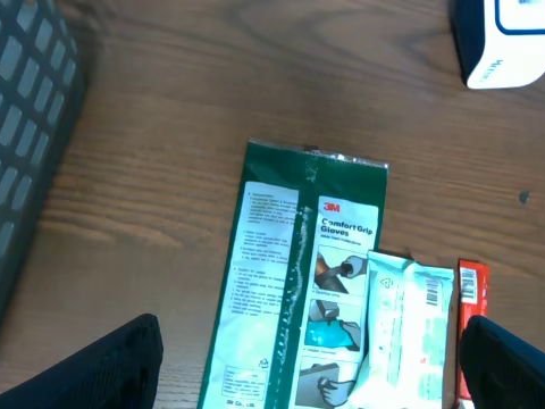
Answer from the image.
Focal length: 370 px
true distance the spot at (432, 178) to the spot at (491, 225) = 8 cm
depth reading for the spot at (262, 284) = 32 cm
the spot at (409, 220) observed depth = 35 cm
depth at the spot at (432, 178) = 36 cm
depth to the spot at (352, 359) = 31 cm
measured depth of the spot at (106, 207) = 35 cm
